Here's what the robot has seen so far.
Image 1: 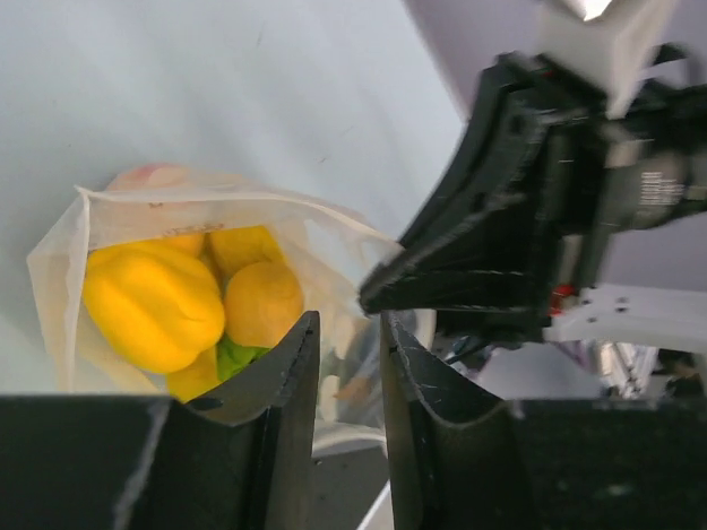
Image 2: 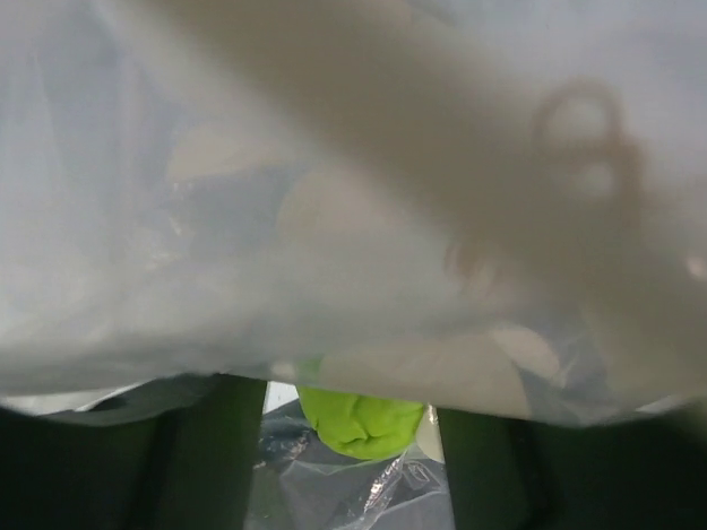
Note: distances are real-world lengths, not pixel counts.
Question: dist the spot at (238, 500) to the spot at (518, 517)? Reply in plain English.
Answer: The distance is about 6.6 centimeters.

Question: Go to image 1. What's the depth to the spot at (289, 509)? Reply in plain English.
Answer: 8.0 centimeters, roughly.

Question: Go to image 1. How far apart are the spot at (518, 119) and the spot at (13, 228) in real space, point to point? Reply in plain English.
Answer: Estimated: 33.9 centimeters.

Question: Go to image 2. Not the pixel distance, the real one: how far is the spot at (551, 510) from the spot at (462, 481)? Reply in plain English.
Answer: ~4.3 centimeters

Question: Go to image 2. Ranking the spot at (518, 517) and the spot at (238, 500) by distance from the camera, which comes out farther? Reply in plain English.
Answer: The more distant is the spot at (238, 500).

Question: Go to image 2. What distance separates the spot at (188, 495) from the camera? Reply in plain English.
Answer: I'd estimate 7.4 centimeters.

